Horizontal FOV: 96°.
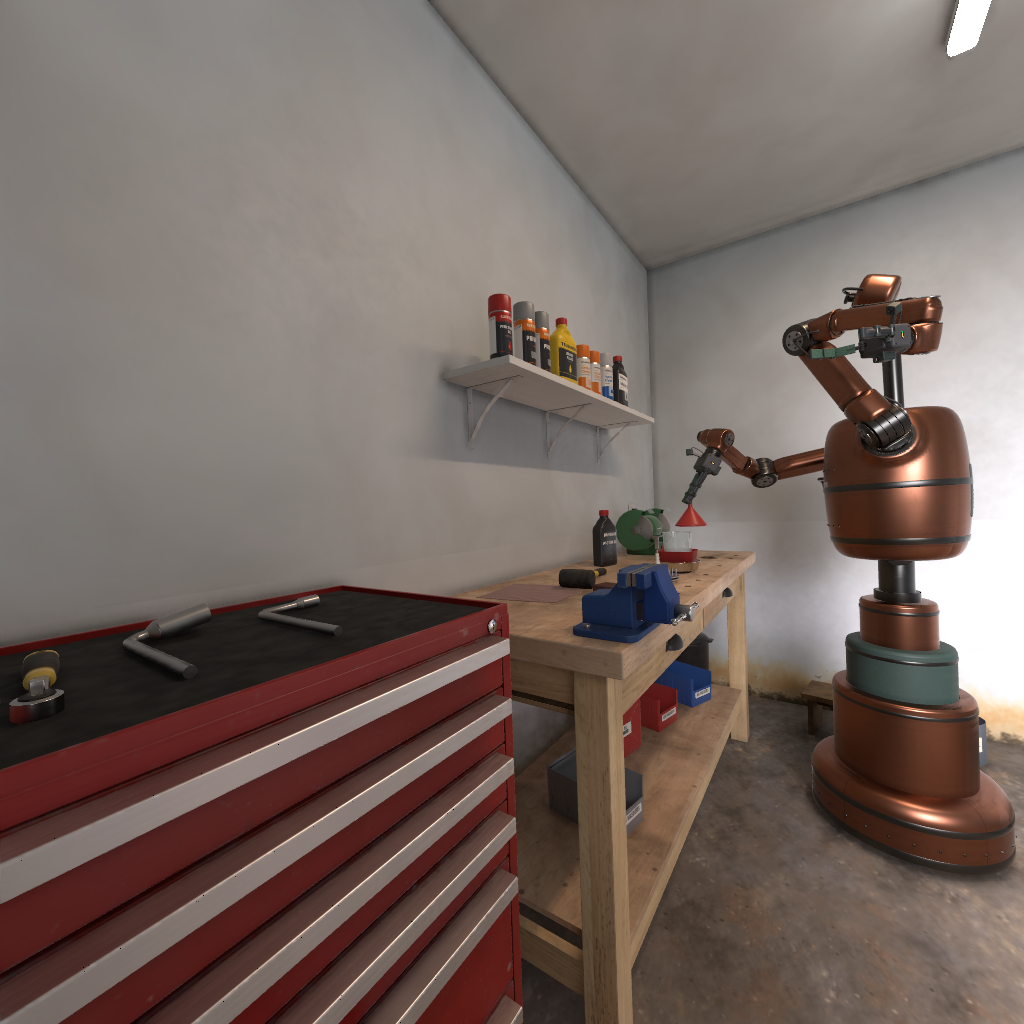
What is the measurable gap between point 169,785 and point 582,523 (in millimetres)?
1812

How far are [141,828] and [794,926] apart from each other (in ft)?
5.223

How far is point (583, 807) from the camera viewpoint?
0.860 metres

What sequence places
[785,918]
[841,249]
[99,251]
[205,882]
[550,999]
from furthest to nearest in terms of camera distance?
1. [841,249]
2. [785,918]
3. [550,999]
4. [99,251]
5. [205,882]

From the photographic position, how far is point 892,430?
4.407ft

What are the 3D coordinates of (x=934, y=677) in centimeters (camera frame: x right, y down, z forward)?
(131.8, 51.6, 142.2)

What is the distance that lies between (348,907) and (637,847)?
974mm

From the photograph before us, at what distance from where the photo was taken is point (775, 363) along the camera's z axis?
250.1cm

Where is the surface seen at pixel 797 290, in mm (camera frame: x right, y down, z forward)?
(1525, -1183, 2434)

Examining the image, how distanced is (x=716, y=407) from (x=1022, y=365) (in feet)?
4.040

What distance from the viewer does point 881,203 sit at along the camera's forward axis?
87.67 inches

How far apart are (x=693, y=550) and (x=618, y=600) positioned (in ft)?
2.933

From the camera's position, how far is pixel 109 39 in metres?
0.720

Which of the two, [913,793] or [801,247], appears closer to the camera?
[913,793]

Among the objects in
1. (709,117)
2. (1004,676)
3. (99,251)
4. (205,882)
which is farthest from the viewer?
(1004,676)

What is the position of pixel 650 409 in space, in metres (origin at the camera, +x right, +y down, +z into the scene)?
(0.879, -0.650, 2.891)

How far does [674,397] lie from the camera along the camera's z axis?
110.76 inches

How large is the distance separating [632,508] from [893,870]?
1684 millimetres

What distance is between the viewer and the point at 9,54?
631mm

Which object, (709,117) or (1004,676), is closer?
(709,117)

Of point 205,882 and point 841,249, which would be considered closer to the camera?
point 205,882

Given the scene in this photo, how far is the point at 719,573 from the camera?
155.6cm

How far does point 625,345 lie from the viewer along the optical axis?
255.4 cm
